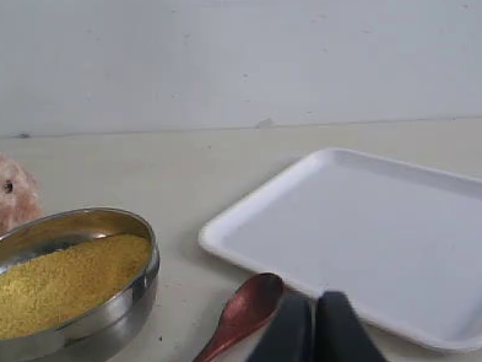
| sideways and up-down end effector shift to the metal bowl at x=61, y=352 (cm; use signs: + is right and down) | -15, 15 |
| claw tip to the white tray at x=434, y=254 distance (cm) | 35 |
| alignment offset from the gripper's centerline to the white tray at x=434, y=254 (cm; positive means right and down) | 9, 14 |
